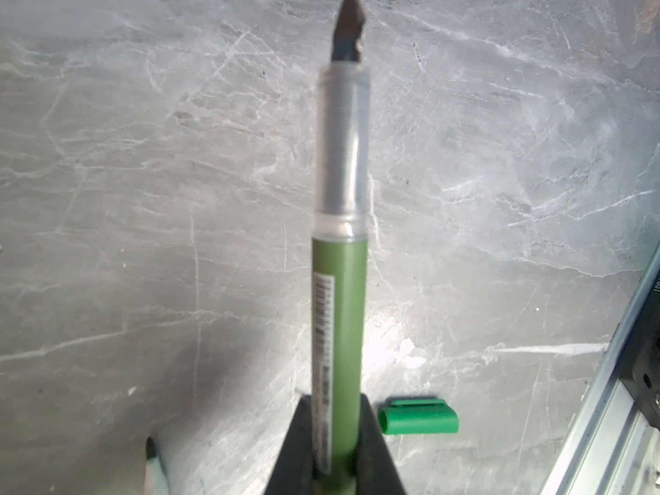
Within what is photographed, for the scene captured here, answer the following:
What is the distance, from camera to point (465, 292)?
7.45 inches

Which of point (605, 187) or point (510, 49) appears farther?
point (605, 187)

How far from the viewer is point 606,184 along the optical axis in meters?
0.25

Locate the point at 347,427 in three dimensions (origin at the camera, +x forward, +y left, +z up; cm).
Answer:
(7.2, -0.4, -3.7)

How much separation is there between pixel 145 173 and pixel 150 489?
4.65 inches

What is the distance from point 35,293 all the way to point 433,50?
240 millimetres

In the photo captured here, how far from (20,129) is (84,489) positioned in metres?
0.13

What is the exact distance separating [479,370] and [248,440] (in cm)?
13.1

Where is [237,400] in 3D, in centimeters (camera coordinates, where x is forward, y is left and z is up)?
(14.1, 4.0, -6.2)

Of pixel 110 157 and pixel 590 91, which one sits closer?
pixel 110 157

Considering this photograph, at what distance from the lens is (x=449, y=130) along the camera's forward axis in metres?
0.20

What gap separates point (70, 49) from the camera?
0.433ft

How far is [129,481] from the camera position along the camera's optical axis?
4.92 inches

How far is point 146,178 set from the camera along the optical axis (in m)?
0.14

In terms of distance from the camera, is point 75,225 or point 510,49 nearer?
point 75,225

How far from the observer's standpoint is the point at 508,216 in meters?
0.21

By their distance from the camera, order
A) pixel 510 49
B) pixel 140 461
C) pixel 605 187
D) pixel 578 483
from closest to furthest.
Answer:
pixel 140 461 → pixel 578 483 → pixel 510 49 → pixel 605 187

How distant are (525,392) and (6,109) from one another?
29.0 centimetres

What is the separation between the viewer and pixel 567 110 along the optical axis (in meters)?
0.24

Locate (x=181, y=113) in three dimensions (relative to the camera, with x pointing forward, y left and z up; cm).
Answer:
(14.4, 6.8, 5.8)

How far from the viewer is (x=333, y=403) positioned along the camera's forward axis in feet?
0.23

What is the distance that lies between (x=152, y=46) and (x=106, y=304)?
109 mm

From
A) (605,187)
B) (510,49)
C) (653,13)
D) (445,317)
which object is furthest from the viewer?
(653,13)
